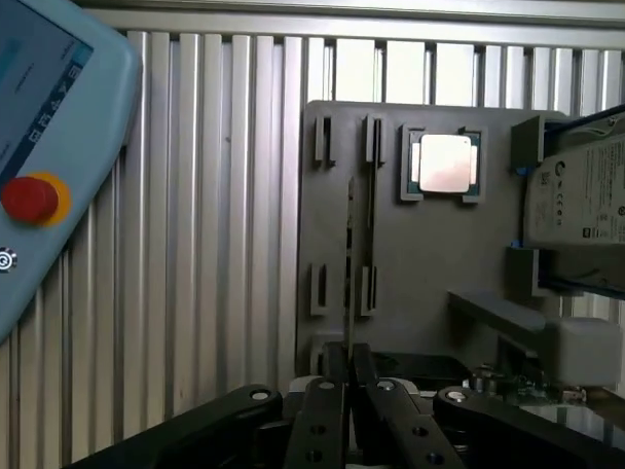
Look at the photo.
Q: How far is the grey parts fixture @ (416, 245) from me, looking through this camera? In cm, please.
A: 31.2cm
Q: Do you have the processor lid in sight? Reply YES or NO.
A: YES
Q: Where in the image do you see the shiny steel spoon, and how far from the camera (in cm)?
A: Shiny steel spoon not visible
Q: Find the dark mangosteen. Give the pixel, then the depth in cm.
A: No dark mangosteen in this image
